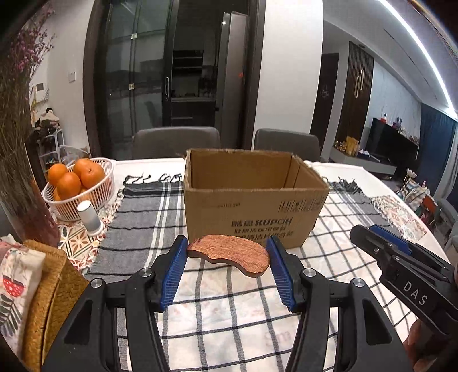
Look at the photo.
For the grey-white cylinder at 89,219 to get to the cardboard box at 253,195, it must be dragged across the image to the right.
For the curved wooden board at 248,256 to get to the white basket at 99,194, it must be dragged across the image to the left.
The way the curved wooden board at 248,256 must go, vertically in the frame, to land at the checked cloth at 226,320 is down.
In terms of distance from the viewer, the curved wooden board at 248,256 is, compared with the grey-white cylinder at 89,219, closer.
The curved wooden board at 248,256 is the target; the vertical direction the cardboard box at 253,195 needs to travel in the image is down.
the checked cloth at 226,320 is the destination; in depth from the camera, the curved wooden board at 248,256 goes farther
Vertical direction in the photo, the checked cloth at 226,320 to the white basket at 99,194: up.
